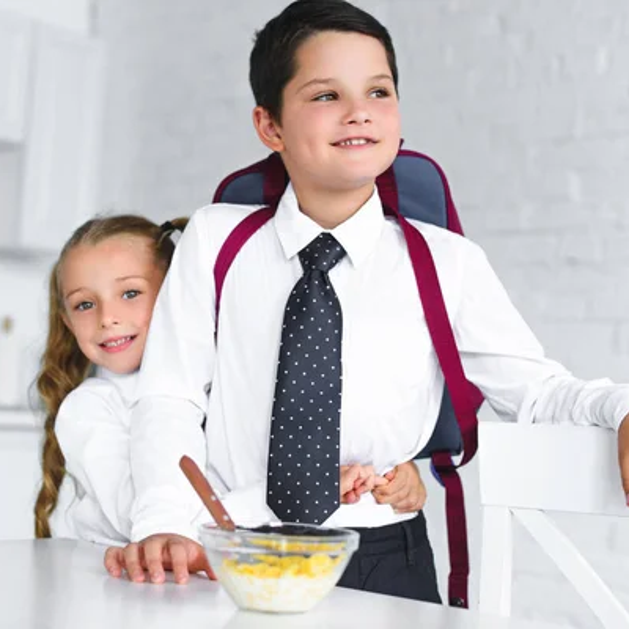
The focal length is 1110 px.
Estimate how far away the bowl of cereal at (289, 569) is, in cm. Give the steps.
Edges: (201, 544), (358, 544)
Physical size ≈ 11.5 cm
Size in the image = 358 − 201 = 157 px
Depth = focal length × physical size / size in the image = 1110 × 11.5 / 157 = 81.3 cm
